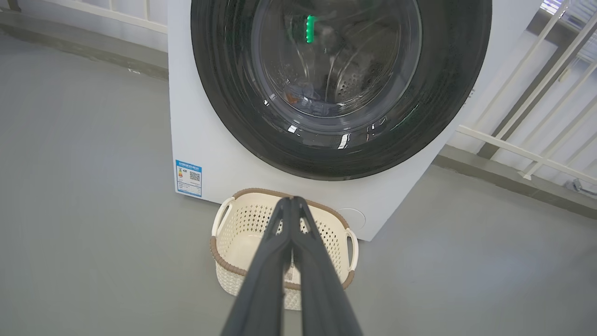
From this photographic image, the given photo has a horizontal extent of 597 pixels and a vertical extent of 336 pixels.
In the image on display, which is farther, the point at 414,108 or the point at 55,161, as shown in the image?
the point at 55,161

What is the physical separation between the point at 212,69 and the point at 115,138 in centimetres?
55.0

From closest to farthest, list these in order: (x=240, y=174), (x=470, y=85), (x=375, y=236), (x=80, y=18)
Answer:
(x=470, y=85) → (x=240, y=174) → (x=375, y=236) → (x=80, y=18)

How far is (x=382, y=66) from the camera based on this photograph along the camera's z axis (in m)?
0.411

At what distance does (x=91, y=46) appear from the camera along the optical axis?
3.164ft

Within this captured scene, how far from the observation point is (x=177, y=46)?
15.56 inches

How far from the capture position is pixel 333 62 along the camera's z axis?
0.422 metres

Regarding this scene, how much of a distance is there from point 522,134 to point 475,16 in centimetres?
139.2

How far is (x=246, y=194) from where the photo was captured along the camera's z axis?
52.1cm

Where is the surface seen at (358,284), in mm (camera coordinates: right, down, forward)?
(147, 292, 547)

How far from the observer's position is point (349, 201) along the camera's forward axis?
1.866ft

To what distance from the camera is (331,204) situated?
1.901 feet

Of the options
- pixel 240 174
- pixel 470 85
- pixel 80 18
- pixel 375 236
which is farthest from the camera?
pixel 80 18

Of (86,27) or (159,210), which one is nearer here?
(159,210)

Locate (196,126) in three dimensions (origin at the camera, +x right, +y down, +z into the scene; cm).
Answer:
(-21.3, -8.0, 47.8)

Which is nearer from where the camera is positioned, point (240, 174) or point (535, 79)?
point (240, 174)

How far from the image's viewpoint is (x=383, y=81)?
42.2 centimetres

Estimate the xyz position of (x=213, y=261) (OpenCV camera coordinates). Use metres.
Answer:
(-0.185, 0.214, 0.498)

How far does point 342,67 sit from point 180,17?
0.966 feet

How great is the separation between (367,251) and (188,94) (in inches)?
23.54

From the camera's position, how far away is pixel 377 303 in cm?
52.1

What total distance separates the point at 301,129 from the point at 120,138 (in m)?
0.634

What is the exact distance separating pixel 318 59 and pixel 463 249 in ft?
2.665
